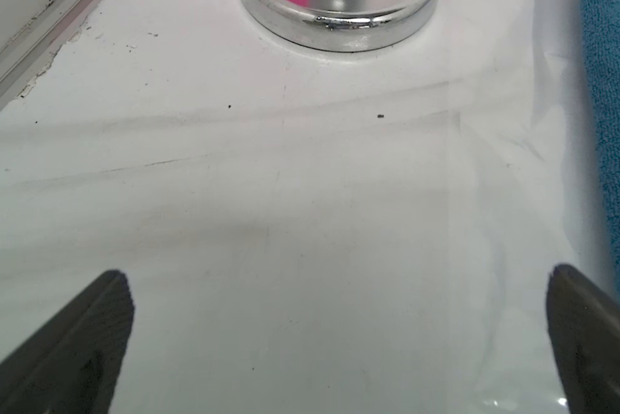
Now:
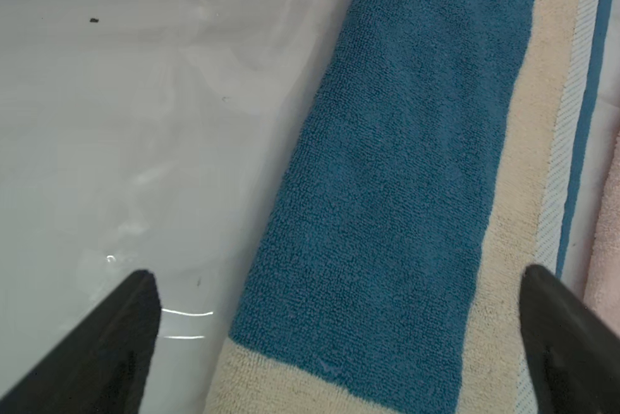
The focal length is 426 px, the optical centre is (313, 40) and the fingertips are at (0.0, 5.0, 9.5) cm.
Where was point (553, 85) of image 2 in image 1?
out of view
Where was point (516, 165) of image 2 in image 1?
out of view
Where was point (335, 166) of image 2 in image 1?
out of view
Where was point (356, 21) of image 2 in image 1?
[606, 70]
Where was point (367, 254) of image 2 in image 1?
out of view
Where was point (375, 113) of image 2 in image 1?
out of view
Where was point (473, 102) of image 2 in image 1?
out of view
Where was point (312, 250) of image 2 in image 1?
out of view
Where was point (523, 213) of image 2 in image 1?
out of view
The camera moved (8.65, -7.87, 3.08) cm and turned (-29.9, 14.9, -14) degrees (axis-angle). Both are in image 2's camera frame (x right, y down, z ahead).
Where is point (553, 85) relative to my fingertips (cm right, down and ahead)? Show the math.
In image 1: out of view, so can't triangulate
Estimated depth ≈ 29.7 cm
Right of the camera ≈ 16.7 cm
Down from the camera ≈ 2.9 cm
From the fingertips = (right, down, depth) - fingertips = (16.7, 2.9, 29.7) - (0.0, 5.0, 9.5) = (16.7, -2.1, 20.2) cm
Would closing now pinch that exact spot? no
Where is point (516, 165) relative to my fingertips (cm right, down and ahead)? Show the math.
In image 1: out of view, so can't triangulate
Estimated depth ≈ 26.9 cm
Right of the camera ≈ 12.7 cm
Down from the camera ≈ 7.4 cm
From the fingertips = (right, down, depth) - fingertips = (12.7, 7.4, 26.9) - (0.0, 5.0, 9.5) = (12.7, 2.4, 17.4) cm
Would closing now pinch that exact spot? no
